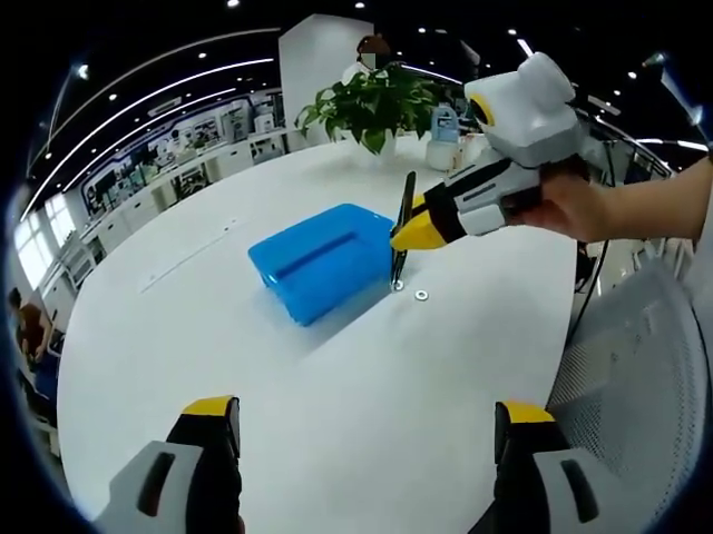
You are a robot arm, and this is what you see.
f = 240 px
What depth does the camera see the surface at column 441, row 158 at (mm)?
Approximately 590 mm.
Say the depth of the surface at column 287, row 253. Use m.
Approximately 0.304 m.
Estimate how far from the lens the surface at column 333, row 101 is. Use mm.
Approximately 478 mm.
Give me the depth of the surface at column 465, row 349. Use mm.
Approximately 220 mm.
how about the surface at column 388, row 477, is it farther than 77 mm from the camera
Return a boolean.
True
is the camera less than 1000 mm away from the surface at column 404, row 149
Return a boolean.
True
